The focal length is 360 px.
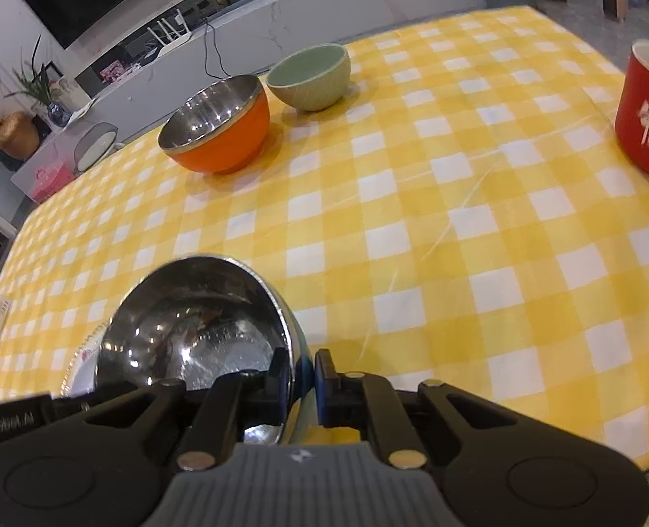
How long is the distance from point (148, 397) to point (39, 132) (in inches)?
103.15

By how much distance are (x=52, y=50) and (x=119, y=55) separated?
0.46 m

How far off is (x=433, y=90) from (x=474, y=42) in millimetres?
128

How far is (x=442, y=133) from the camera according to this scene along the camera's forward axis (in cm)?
28.7

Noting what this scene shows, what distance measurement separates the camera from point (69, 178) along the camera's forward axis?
1.72 meters

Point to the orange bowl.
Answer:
[217, 121]

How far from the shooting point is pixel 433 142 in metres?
0.29

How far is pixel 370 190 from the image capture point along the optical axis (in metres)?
0.28

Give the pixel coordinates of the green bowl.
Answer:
(308, 76)

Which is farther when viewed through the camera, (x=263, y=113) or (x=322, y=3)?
(x=322, y=3)

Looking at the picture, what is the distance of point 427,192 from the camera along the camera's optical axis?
0.850ft

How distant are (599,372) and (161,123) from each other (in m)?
1.98

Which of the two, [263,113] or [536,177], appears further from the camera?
[263,113]

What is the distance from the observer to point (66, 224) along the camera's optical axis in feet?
1.63

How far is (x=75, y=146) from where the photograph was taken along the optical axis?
5.458ft

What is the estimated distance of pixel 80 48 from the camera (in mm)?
1384

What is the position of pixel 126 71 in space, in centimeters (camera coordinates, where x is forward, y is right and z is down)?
(156.3, -107.8, -107.7)

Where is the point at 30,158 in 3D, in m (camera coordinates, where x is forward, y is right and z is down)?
(1.667, -1.877, -0.702)

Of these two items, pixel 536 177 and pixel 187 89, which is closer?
pixel 536 177
